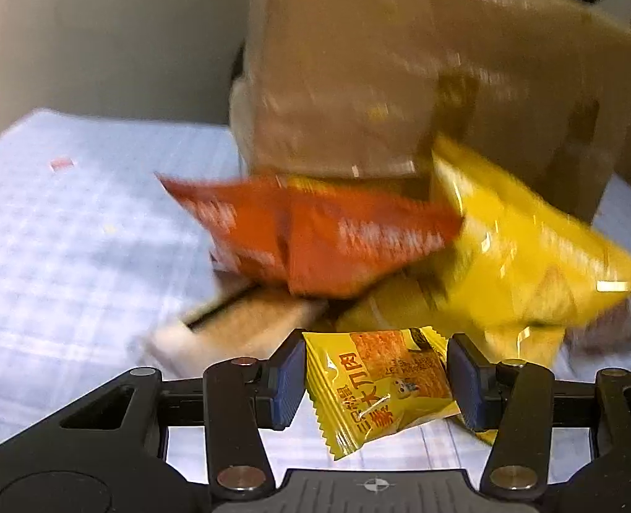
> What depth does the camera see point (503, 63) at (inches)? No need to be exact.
10 in
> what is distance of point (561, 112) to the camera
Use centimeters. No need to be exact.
28 cm
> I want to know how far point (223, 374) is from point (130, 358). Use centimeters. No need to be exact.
18 cm
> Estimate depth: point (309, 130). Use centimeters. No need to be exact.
26 cm
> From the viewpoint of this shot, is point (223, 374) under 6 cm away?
No
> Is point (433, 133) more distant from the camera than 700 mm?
No
